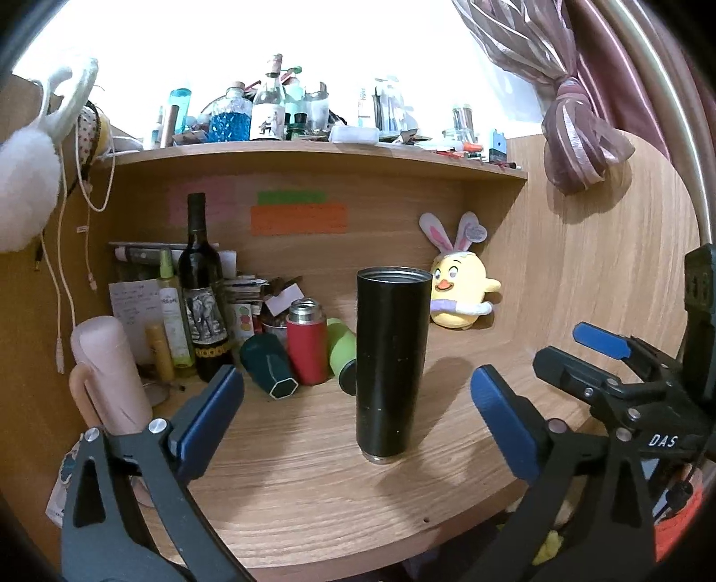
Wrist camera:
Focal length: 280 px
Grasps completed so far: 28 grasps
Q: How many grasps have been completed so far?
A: So far, 28 grasps have been completed.
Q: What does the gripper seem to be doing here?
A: It seems to be reaching toward a black tumbler to grasp it.
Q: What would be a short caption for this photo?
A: Gripper facing items on a wooden desk
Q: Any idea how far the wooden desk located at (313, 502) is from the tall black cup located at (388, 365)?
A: ~167 millimeters
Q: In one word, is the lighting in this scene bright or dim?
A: Bright
